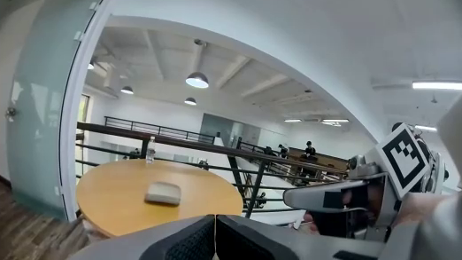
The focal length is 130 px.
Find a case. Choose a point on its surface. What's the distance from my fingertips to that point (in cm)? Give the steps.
Where the fingertips would meet: at (223, 209), depth ≈ 11.0 cm
Case: at (164, 194), depth ≈ 55.6 cm
Ahead = object depth - fingertip depth = 55.6 - 11.0 = 44.6 cm
Right of the fingertips ≈ -23.0 cm
Down from the fingertips ≈ 15.3 cm
Total distance = √(ahead² + right² + down²) = √(44.6² + (-23.0)² + 15.3²) = 52.5 cm
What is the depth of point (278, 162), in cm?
158.7
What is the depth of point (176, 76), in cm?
589.4
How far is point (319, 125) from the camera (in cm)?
572.9
